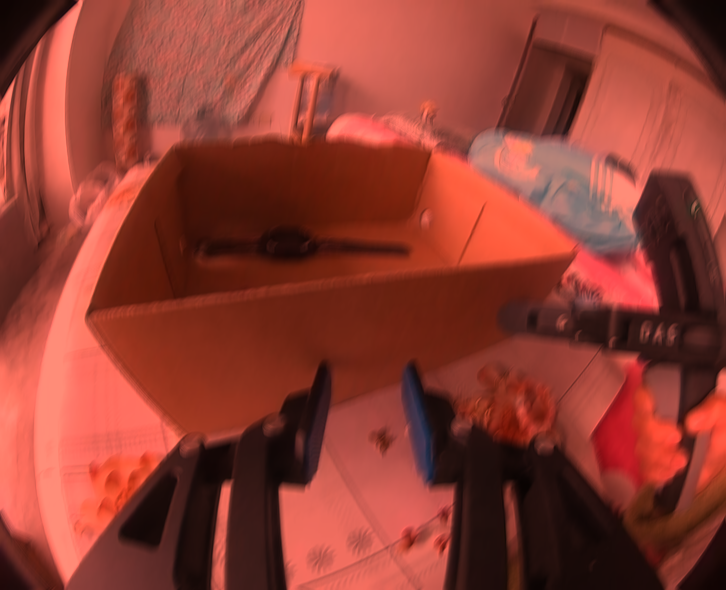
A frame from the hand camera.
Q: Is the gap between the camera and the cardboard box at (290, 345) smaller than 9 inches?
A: yep
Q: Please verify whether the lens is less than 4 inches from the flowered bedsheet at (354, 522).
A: nope
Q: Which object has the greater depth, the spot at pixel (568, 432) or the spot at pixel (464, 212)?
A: spot at pixel (464, 212)
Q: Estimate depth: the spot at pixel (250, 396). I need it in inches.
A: 4.7
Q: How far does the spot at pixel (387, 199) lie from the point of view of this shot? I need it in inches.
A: 13.1
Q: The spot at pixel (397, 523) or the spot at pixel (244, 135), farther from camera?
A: spot at pixel (244, 135)
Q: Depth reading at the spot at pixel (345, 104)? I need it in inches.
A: 66.5
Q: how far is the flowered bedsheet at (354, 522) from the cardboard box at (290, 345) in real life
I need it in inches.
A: 4.4
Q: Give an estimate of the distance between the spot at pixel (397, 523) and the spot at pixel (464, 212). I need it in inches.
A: 11.7
